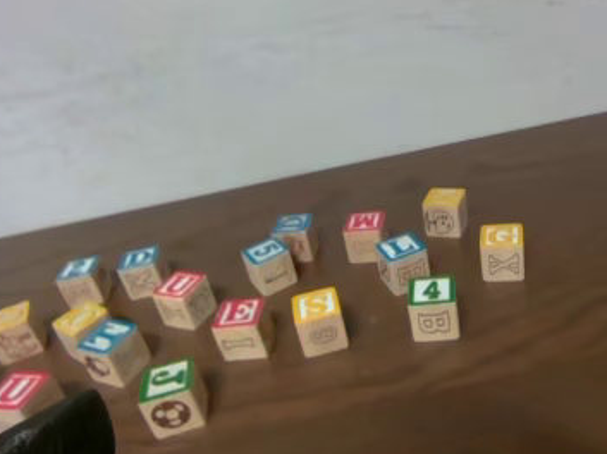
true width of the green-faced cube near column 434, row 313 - 3 cm.
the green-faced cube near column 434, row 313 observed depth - 35 cm.
